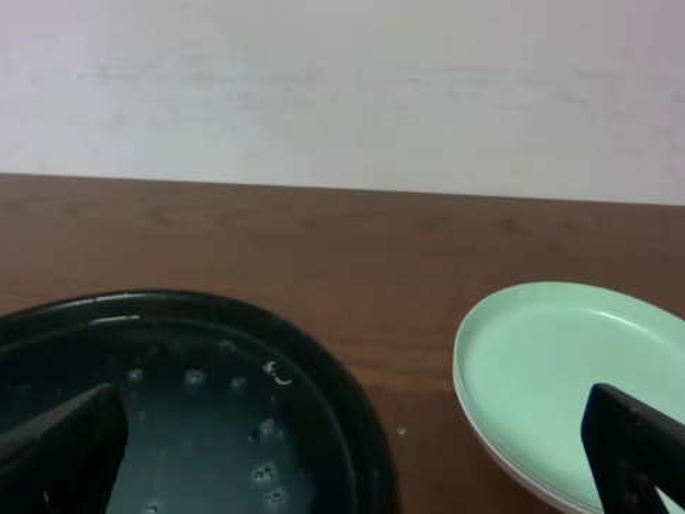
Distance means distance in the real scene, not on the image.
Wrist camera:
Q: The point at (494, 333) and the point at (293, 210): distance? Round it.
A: 12 inches
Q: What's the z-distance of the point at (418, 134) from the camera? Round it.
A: 22 inches
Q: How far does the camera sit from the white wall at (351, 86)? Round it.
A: 22 inches
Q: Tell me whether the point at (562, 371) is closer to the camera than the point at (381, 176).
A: Yes
